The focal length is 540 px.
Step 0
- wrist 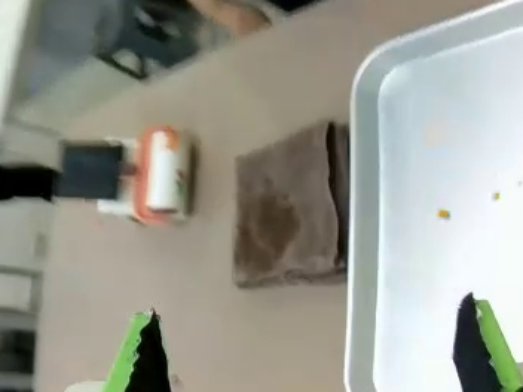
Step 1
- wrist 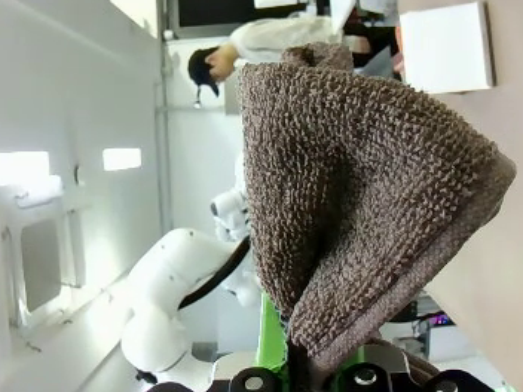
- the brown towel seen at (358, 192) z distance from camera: 11.6 cm
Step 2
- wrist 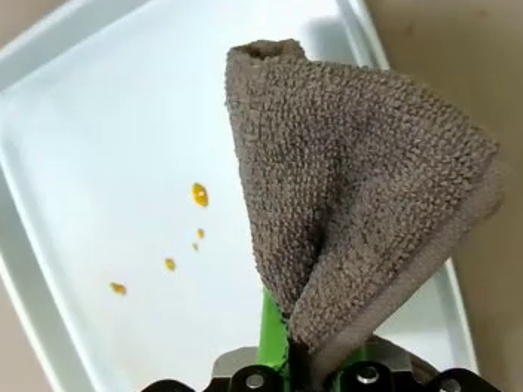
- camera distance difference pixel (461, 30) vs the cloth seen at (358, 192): 9.5 cm
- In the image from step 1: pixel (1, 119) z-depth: 260.4 cm
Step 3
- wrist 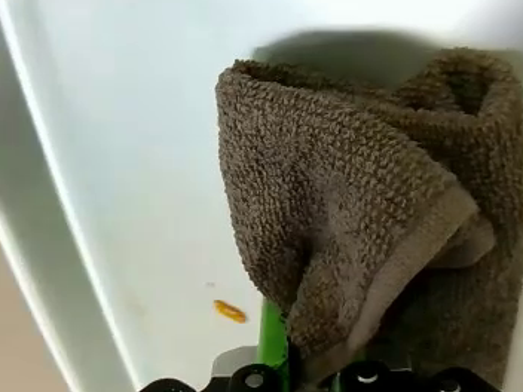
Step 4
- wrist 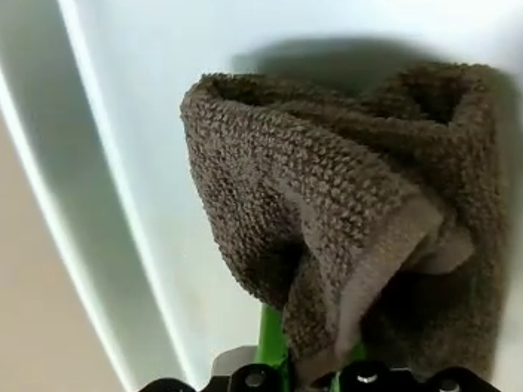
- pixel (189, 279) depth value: 20.4 cm
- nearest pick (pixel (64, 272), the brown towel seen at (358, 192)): the brown towel seen at (358, 192)
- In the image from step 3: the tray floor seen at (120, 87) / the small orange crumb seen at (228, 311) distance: 8.8 cm
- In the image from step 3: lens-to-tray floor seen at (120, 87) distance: 16.2 cm
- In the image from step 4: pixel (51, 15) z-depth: 15.7 cm
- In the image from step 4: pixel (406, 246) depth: 10.1 cm
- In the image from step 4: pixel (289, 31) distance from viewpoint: 12.6 cm
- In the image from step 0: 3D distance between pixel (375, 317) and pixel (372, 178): 12.7 cm
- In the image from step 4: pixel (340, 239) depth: 10.5 cm
